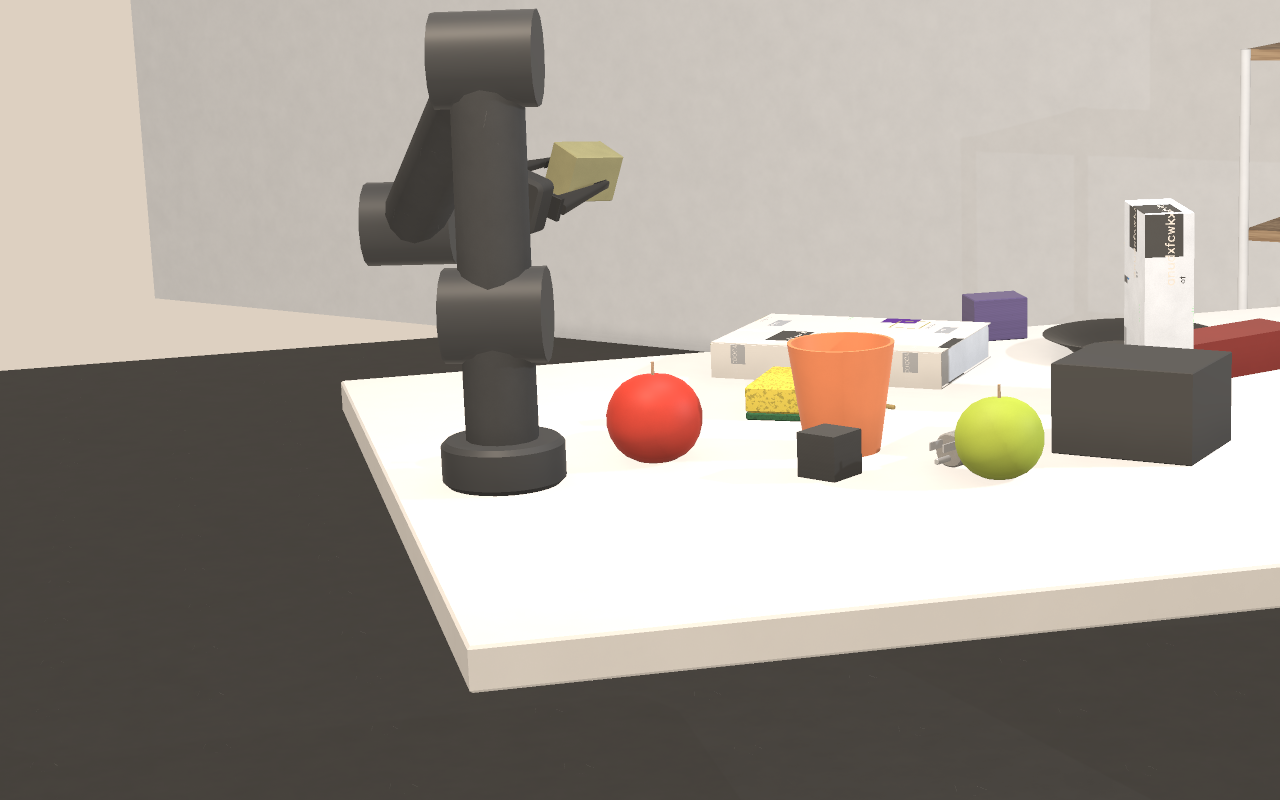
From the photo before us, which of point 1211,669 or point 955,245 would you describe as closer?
point 1211,669

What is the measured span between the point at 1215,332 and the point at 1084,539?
57.9 centimetres

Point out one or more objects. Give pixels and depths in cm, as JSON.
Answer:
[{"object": "book", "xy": [914, 350], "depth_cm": 214.8}, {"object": "box", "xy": [1158, 273], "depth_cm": 197.5}]

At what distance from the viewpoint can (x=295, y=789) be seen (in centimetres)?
333.3

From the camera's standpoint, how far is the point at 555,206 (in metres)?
2.25

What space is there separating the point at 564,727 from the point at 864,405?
1736 mm

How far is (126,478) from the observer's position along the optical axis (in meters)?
5.17

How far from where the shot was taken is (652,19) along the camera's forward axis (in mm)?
6203

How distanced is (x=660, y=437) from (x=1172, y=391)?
15.37 inches

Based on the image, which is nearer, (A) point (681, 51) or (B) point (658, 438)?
(B) point (658, 438)

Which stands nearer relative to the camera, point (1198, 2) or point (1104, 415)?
point (1104, 415)

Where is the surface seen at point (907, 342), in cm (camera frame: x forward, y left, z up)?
(218.6, -24.1, 5.2)

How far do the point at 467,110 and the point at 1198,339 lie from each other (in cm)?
72.4

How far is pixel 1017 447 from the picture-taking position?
5.854ft

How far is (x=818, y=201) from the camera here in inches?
236.75

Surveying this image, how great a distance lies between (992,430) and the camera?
1.78 meters

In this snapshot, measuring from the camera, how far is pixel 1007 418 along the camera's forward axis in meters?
1.79

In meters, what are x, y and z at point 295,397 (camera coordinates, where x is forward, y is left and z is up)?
(5.939, 0.844, 0.006)
